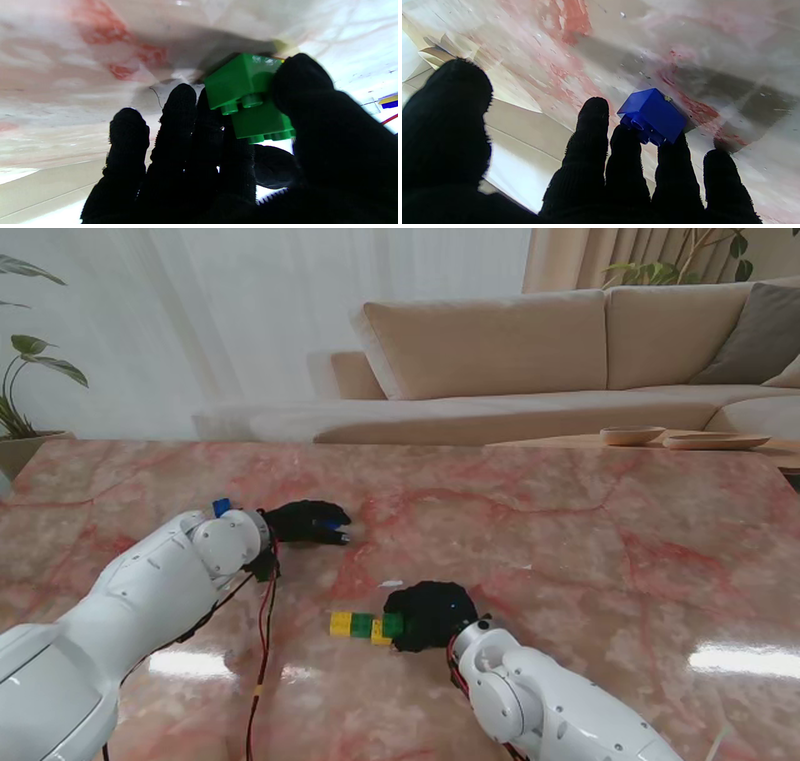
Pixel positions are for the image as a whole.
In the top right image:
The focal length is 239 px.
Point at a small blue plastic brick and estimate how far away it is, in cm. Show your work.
Location: (652, 116)
Endpoints: (639, 132), (669, 99)
Size in pixels = sqrt((669 - 639)**2 + (132 - 99)**2) = 45 px
True size ~ 2.8 cm
Depth = focal length * true size / size in pixels = 239 * 2.8 / 45 = 14.9 cm
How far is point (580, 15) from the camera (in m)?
0.139
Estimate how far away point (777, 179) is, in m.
0.145
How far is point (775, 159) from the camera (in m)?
0.131
